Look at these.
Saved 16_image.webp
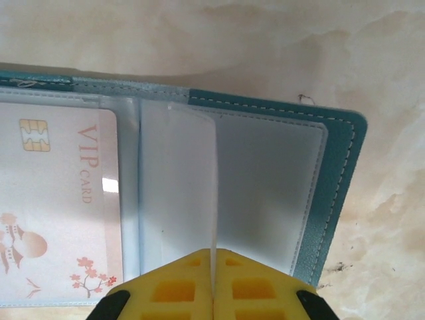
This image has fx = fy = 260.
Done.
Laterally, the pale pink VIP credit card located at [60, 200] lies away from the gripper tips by 6.0 centimeters to the left.
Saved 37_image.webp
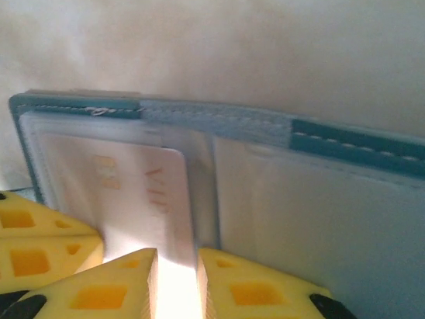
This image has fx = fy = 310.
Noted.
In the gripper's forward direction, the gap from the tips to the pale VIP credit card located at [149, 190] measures 0.5 centimeters.
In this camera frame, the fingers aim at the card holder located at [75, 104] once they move up.
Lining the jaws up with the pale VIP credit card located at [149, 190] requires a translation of 0.8 centimeters to the left and 2.3 centimeters up.
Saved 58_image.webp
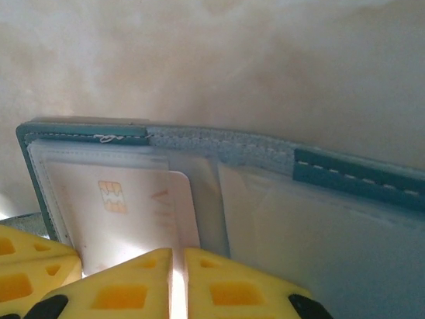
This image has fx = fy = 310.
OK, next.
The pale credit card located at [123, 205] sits 2.4 centimeters from the gripper's fingertips.
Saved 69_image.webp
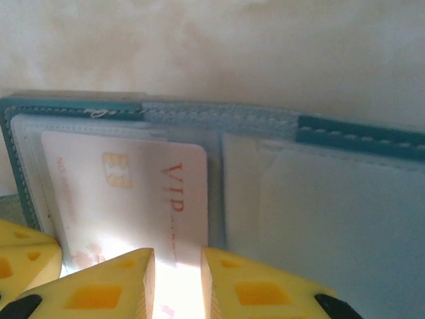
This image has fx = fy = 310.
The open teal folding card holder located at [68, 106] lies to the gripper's left.
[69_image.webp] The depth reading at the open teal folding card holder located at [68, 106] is 9.7 centimeters.
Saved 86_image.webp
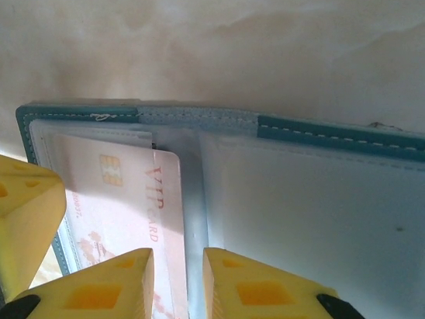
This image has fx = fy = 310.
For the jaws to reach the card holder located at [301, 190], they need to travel 3.7 centimeters to the right, 2.1 centimeters up and 0.8 centimeters forward.
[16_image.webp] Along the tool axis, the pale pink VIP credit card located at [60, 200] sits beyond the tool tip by 1.7 centimeters.
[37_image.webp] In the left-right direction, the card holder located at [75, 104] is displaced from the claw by 3.2 centimeters to the left.
